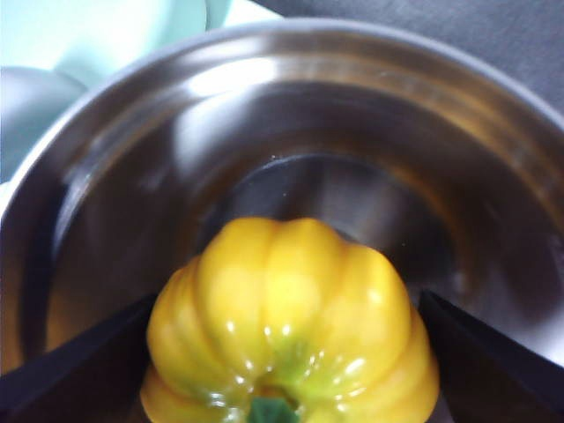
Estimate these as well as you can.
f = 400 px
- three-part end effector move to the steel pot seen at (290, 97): Left by 0.0 inches, then up by 2.4 inches, then forward by 1.0 inches
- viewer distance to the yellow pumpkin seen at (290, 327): 3.4 inches
